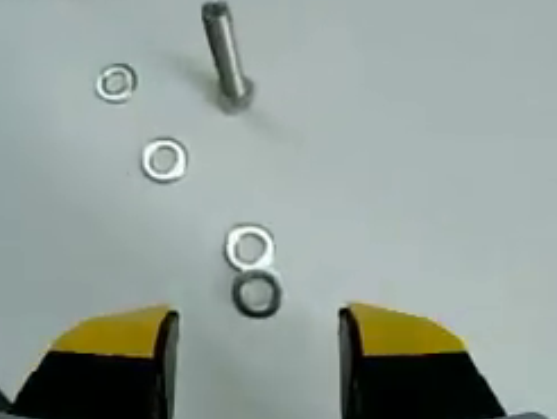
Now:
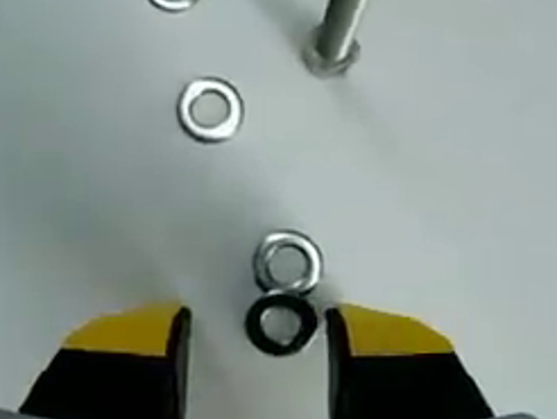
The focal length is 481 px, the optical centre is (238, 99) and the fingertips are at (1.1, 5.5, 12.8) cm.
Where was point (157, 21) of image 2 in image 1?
[109, 112]
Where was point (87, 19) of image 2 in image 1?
[59, 124]
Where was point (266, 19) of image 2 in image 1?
[187, 85]
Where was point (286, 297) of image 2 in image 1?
[256, 272]
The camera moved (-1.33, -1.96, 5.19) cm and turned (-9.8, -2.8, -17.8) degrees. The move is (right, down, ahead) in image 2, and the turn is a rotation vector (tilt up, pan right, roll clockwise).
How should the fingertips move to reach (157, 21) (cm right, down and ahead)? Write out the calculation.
Same point in image 1: (109, 112)
Lens distortion: small
Corrected for the turn = (109, 112) rotated by (9.8, 2.8, 17.8) degrees = (147, -6)
Disparity in y = -6 - 21 = -27 px
Pixels from centre = -6 - 99 = -105 px
Depth = (focal length * move down - pixels from centre * move ahead) / disparity = (481 * (-1.96) - (-105) * 5.19) / (-27) = (-942.76 - (-544.95)) / (-27) = -397.81 / (-27) = 14.7 cm
Right of the camera = (x - centre x) * depth / focal length = (157 - 238) * 14.7 / 481 = -2.5 cm
Down from the camera = (y - centre y) * depth / focal length = (21 - 99) * 14.7 / 481 = -2.4 cm
Offset = (right, down, depth) - fingertips = (-2.5, -2.4, 14.7) - (1.1, 5.5, 12.8) = (-3.6, -7.9, 1.9) cm
Would the fingertips close on that exact spot? no
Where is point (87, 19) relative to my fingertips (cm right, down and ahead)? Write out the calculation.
Same point in image 1: (59, 124)
Lens distortion: too large to triangulate
Estimated depth ≈ 15.1 cm
Right of the camera ≈ -5.0 cm
Down from the camera ≈ -2.7 cm
Offset = (right, down, depth) - fingertips = (-5.0, -2.7, 15.1) - (1.1, 5.5, 12.8) = (-6.1, -8.2, 2.3) cm
Would the fingertips close on that exact spot? no
